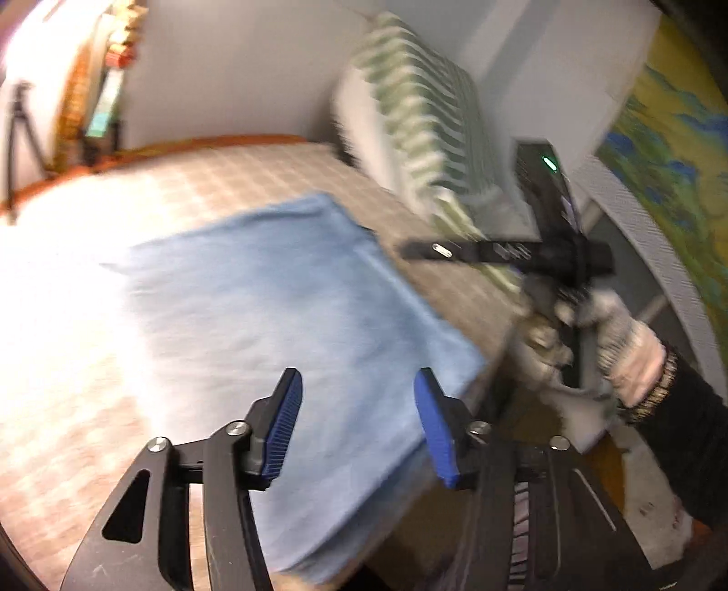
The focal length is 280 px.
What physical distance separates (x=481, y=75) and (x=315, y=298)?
1.043 metres

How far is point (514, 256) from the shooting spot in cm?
17.6

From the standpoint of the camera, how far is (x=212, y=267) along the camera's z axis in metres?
0.249

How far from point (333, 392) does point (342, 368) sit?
0.074ft

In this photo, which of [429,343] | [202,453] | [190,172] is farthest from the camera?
[190,172]

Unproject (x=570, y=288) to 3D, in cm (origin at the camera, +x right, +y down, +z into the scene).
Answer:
(16.4, -0.8, 17.5)

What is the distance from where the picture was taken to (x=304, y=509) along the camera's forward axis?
145 millimetres

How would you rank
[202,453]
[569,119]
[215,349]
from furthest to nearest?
[569,119]
[215,349]
[202,453]

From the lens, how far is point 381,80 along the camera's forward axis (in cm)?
48.3

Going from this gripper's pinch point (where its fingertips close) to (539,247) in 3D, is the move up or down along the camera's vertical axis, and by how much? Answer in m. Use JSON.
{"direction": "up", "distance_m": 0.072}

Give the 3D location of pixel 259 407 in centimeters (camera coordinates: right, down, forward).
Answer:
(-3.5, 3.7, 8.6)

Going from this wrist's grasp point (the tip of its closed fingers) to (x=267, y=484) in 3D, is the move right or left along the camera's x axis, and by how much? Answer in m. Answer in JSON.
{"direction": "left", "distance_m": 0.025}

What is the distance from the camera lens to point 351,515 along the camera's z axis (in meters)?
0.150

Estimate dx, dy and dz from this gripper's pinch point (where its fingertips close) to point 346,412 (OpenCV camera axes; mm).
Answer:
(-11, 51, 71)

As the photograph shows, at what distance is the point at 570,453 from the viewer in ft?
0.179

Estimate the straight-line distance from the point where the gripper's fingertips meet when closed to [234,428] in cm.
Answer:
7.0

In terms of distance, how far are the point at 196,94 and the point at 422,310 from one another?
53.7 cm

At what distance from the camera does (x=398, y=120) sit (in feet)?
1.698

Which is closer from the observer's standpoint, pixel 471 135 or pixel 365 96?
pixel 365 96

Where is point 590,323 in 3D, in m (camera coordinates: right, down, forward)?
(0.195, 0.020, 0.179)

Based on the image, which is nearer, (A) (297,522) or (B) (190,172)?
(A) (297,522)

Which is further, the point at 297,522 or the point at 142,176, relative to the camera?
the point at 142,176

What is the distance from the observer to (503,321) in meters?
0.428

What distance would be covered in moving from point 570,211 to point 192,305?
32.9cm

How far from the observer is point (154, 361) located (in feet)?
0.573

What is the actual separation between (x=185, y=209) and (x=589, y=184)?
111.8 centimetres

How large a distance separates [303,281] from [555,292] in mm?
225
